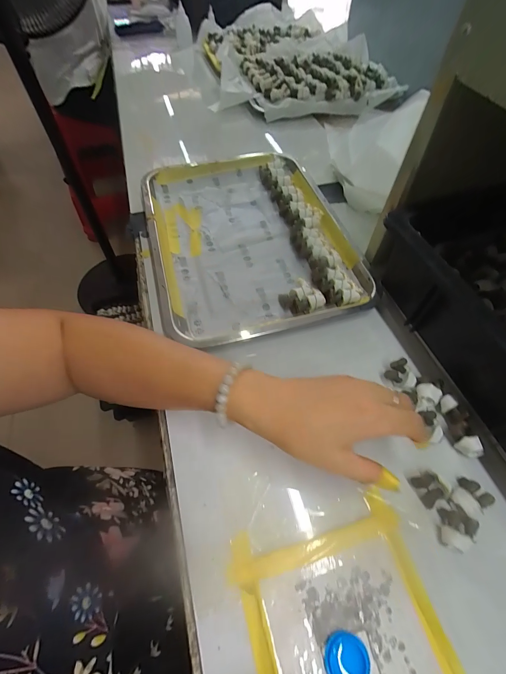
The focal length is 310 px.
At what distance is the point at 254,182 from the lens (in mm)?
522

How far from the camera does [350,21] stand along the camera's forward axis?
2.514ft

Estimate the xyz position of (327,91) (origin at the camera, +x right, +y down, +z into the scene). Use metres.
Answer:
(0.157, -0.521, 0.659)

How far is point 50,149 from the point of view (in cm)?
170.1

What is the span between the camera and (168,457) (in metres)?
0.291

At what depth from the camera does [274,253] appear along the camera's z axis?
0.427m

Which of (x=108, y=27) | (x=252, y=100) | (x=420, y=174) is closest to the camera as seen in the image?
(x=420, y=174)

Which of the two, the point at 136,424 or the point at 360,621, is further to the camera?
the point at 136,424

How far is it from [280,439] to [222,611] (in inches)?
5.34

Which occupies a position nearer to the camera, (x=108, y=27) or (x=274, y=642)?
(x=274, y=642)

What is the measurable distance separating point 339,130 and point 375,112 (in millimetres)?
79

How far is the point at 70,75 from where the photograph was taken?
111.9 centimetres

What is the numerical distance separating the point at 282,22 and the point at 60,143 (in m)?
0.746

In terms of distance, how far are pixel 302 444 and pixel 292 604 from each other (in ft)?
0.404

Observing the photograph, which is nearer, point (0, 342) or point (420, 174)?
point (0, 342)

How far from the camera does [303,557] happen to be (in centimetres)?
24.4

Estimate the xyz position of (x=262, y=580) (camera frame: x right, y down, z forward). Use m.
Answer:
(0.007, 0.185, 0.235)

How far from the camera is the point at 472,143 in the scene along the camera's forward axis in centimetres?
29.0

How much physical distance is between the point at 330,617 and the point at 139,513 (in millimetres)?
237

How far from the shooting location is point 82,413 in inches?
41.31

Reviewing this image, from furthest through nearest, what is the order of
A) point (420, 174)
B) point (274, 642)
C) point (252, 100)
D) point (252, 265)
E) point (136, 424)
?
point (136, 424), point (252, 100), point (252, 265), point (420, 174), point (274, 642)

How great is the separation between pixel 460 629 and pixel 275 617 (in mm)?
132

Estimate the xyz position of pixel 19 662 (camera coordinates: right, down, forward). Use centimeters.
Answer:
(-12.8, 17.9, 17.1)
